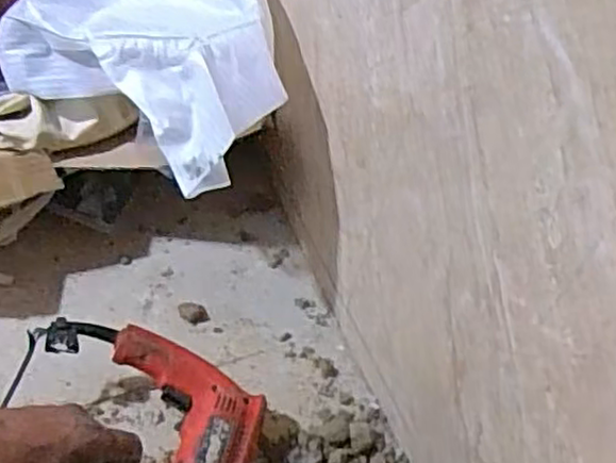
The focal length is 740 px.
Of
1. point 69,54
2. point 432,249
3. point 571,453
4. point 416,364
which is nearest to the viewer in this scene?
point 571,453

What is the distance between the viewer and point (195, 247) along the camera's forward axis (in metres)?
1.02

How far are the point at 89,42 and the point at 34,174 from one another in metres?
0.18

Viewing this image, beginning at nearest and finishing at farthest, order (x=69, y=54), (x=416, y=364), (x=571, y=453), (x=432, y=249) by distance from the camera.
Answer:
(x=571, y=453) < (x=432, y=249) < (x=416, y=364) < (x=69, y=54)

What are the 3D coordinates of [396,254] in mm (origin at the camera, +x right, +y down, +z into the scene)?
(92, 24, 788)

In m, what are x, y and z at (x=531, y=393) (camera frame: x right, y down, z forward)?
(0.177, 0.128, 0.605)

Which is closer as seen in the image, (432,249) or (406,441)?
(432,249)

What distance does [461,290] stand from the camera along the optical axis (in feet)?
2.18

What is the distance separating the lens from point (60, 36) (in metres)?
0.86

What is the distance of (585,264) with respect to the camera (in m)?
0.51

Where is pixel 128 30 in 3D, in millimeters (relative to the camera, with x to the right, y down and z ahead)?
(-206, -231, 832)

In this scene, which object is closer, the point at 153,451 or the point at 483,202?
the point at 483,202

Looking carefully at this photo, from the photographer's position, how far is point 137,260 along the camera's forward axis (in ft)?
3.27

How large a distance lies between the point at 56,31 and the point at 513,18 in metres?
0.57

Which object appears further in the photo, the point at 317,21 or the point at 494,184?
the point at 317,21

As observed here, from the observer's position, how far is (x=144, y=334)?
83.3 cm

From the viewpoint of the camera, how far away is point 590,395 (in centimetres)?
53.6

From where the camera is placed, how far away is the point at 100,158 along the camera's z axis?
3.004ft

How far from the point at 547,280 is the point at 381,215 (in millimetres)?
270

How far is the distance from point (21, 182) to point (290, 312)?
37.5 centimetres

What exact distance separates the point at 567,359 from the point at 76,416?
351mm

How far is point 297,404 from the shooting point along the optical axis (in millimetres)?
889

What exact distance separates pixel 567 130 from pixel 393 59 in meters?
0.24
